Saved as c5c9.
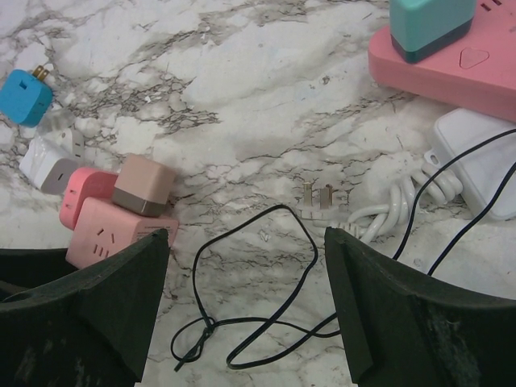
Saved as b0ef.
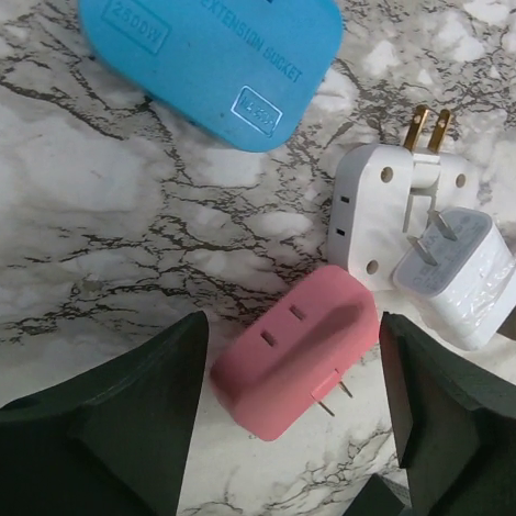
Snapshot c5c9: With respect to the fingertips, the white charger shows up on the left side of the frame.
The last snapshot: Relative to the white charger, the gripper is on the left.
